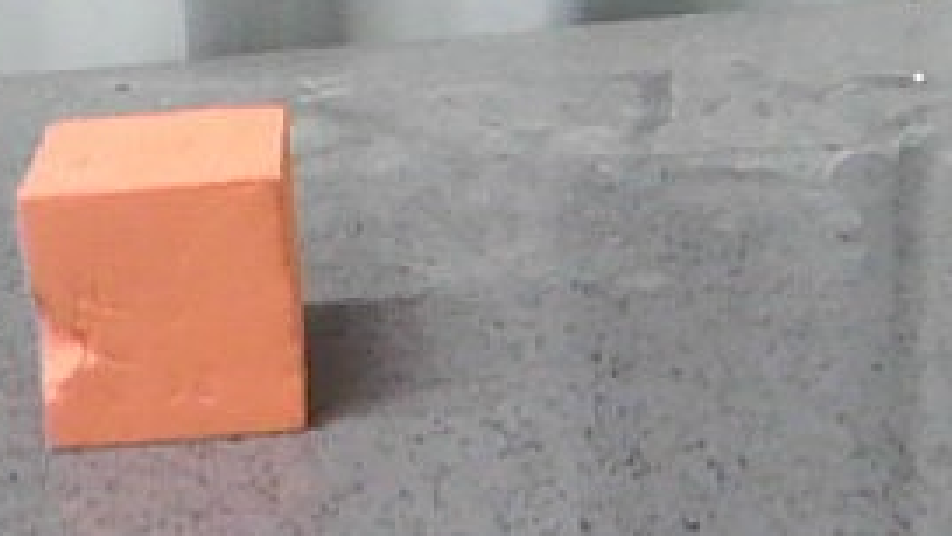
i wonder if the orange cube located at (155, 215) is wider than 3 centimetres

yes

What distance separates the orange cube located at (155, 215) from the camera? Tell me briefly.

The depth of the orange cube located at (155, 215) is 37.6 centimetres.

